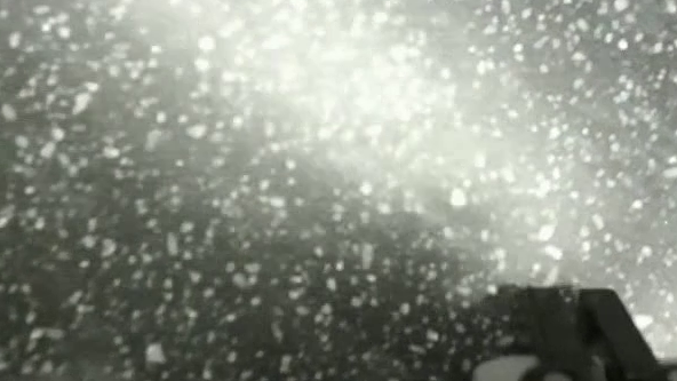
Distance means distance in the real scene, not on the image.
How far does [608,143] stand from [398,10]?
0.172 feet

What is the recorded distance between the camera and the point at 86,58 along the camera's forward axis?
0.562 ft

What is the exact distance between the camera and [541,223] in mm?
173

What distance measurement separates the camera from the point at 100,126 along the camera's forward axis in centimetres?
17.1

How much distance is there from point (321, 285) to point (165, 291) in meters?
0.031

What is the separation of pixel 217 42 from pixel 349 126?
0.031 m

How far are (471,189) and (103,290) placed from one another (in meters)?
0.076

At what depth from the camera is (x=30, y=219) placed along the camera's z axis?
17.0 centimetres

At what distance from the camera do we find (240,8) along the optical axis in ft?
0.567

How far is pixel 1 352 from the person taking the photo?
0.553 feet

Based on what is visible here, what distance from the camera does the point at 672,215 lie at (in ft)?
0.572

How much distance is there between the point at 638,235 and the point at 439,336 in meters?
0.048

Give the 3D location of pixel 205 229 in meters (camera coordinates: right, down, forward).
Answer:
(-0.026, 0.008, 0.171)

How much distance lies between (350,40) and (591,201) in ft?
0.199

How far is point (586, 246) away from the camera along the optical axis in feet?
0.569

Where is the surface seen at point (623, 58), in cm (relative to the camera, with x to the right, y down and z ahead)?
(6.1, -2.8, 17.5)

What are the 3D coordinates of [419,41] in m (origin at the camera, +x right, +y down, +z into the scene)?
(0.017, -0.031, 0.174)

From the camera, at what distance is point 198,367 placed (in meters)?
0.170
